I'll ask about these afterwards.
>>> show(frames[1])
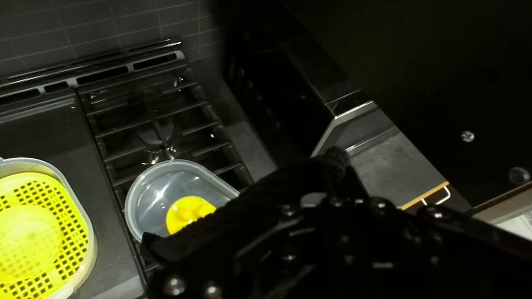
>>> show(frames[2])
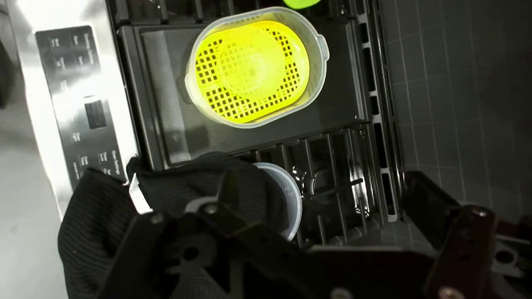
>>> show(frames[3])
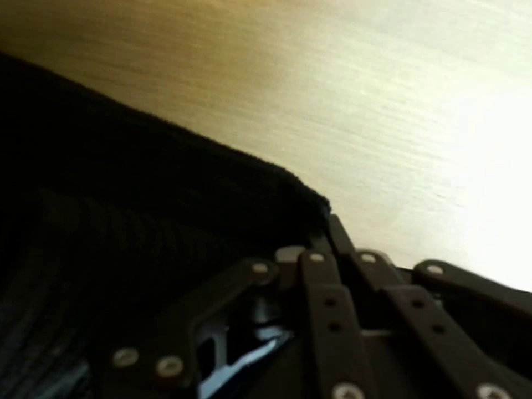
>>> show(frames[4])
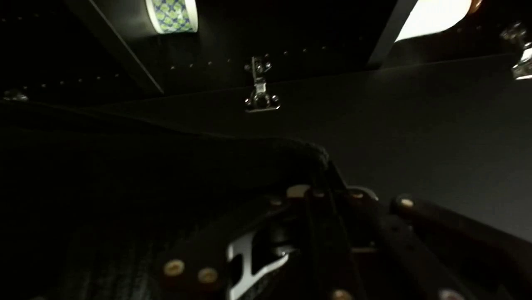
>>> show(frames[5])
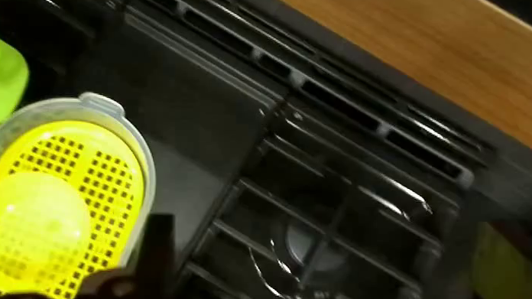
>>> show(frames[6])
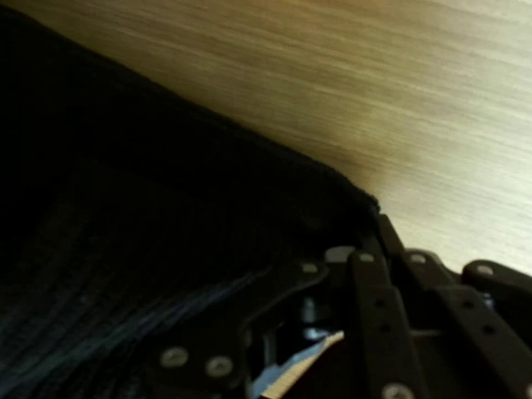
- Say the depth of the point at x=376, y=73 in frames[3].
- From where the picture was taken, the point at x=376, y=73 in frames[3] is about 0.199 m away.
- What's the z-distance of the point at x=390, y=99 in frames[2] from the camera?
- Judging by eye, the point at x=390, y=99 in frames[2] is 0.747 m from the camera.
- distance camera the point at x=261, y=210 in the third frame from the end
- The distance from the camera to the point at x=261, y=210 in the third frame from the end is 0.115 m.
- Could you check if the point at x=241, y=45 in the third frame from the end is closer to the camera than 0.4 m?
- no
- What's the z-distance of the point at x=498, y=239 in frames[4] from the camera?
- From where the picture was taken, the point at x=498, y=239 in frames[4] is about 0.099 m away.
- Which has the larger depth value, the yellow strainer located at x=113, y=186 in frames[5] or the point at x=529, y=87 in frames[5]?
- When the yellow strainer located at x=113, y=186 in frames[5] and the point at x=529, y=87 in frames[5] are compared by camera distance, the farther is the yellow strainer located at x=113, y=186 in frames[5].
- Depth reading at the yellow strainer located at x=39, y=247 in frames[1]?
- From the lens, the yellow strainer located at x=39, y=247 in frames[1] is about 0.580 m away.
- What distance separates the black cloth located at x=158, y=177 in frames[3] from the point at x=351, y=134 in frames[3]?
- The black cloth located at x=158, y=177 in frames[3] and the point at x=351, y=134 in frames[3] are 0.104 m apart.
